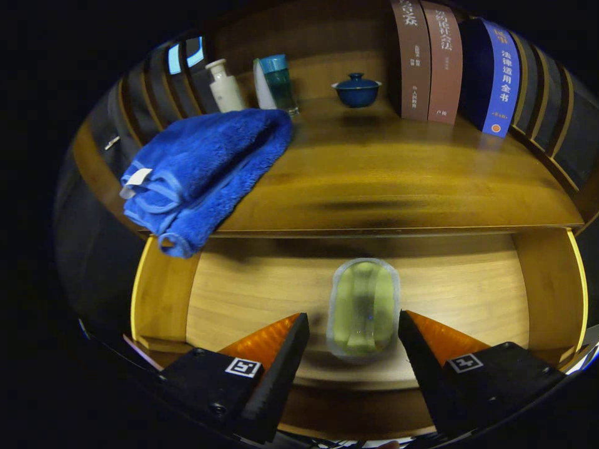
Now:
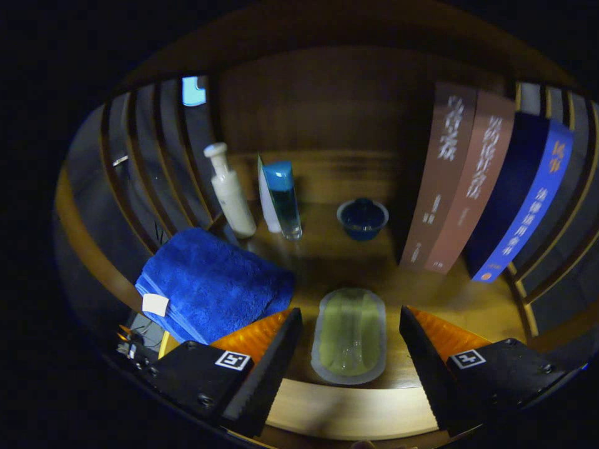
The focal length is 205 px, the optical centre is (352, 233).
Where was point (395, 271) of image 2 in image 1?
[399, 124]
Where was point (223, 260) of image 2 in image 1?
[219, 119]
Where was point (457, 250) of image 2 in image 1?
[455, 97]
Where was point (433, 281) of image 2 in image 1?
[442, 130]
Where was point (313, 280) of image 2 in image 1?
[313, 136]
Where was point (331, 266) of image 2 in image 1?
[331, 126]
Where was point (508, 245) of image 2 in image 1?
[500, 90]
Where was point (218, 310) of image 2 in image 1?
[204, 144]
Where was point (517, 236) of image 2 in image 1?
[505, 82]
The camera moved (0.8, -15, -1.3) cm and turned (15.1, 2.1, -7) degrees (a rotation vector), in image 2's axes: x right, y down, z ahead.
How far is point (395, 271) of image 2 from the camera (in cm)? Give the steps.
Match in image 1: (399, 124)
Lens distortion: too large to triangulate
Estimated depth ≈ 27.3 cm
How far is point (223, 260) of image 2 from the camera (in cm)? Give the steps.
Match in image 1: (219, 119)
Lens distortion: too large to triangulate
Estimated depth ≈ 19.7 cm
